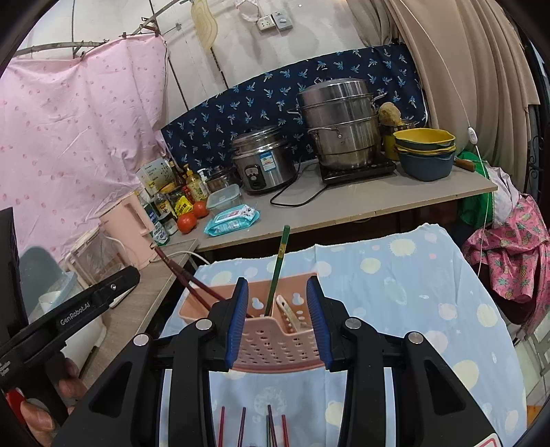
Relative to the camera, the point at <274, 355> sits at a depth of 0.255 meters.
The point at <167, 189> is farther from the camera than the point at <302, 256> by 0.505 meters.
The scene depth at the point at <421, 135> is 0.607 meters.
